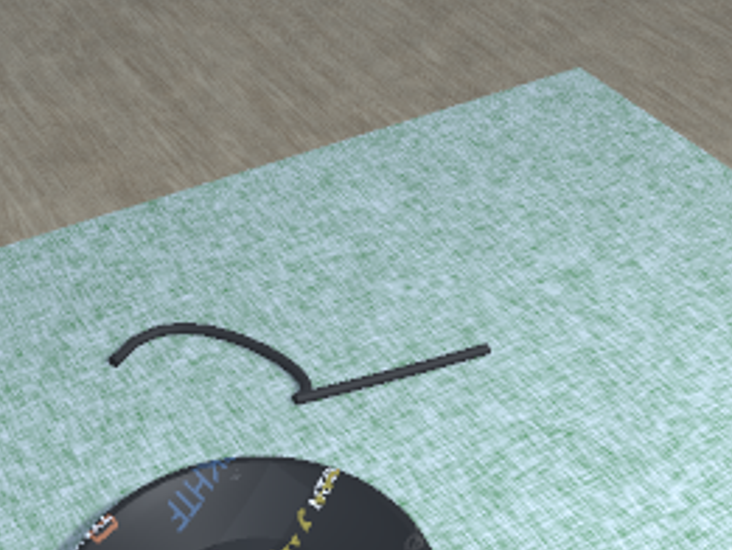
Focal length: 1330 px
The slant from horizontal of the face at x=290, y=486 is 32 deg.
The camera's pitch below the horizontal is 38 deg.
